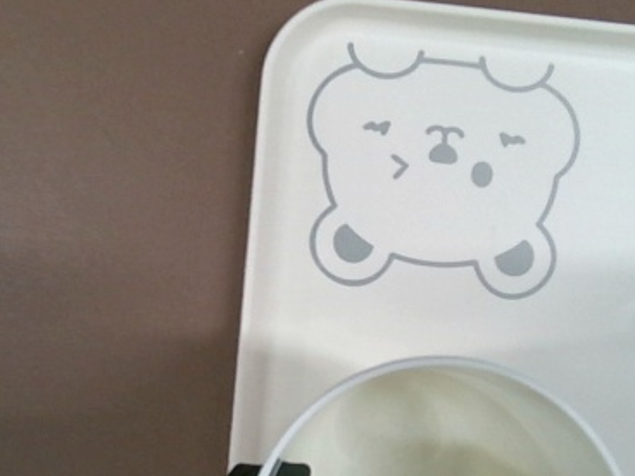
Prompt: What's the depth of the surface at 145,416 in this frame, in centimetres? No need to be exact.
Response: Roughly 25 centimetres.

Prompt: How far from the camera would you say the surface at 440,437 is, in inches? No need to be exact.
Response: Roughly 8 inches.

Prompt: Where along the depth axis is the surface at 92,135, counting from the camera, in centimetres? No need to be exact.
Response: Roughly 25 centimetres.

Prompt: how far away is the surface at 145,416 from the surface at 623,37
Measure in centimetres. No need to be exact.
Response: Roughly 23 centimetres.

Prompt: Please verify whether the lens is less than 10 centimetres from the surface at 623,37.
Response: No.

